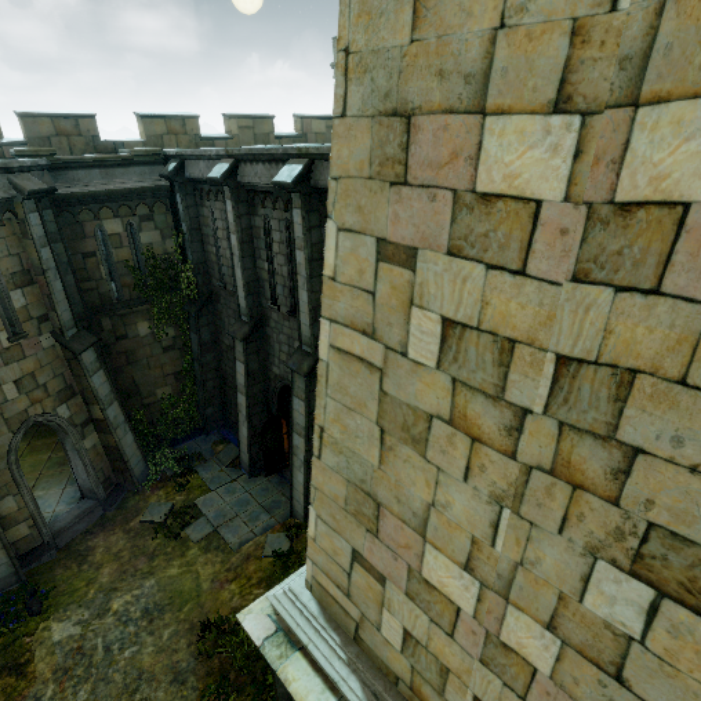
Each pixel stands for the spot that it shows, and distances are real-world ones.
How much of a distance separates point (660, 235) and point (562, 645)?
7.97 ft

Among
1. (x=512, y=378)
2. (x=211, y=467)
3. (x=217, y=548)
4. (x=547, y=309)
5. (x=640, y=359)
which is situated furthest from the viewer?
(x=211, y=467)

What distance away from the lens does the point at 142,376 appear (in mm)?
15953

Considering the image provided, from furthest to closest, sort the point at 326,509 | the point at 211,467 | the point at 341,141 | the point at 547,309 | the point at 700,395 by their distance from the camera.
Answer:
the point at 211,467
the point at 326,509
the point at 341,141
the point at 547,309
the point at 700,395

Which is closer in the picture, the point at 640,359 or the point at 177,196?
the point at 640,359

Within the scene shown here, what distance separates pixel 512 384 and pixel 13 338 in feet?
43.1

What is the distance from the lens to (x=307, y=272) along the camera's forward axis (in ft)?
34.4

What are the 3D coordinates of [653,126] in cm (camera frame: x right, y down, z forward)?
(121, -89, 184)

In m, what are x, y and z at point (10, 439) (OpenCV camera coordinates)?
(-9.19, 2.42, 11.59)

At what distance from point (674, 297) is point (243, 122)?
835 inches

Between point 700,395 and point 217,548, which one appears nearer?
point 700,395

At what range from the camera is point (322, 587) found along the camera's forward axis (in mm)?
4871

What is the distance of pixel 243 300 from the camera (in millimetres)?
13402

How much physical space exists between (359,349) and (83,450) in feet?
44.2

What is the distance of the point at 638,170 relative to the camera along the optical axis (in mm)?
1905

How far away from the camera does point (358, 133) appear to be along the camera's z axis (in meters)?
2.99

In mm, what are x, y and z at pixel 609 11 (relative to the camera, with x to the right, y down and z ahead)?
(1041, -1361, 1869)

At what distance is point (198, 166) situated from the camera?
44.3 feet

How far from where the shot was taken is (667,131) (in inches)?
71.3

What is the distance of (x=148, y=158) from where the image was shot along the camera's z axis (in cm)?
1411

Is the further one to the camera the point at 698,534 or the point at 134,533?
the point at 134,533

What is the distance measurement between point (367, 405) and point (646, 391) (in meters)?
1.95

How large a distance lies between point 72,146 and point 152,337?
7.27m
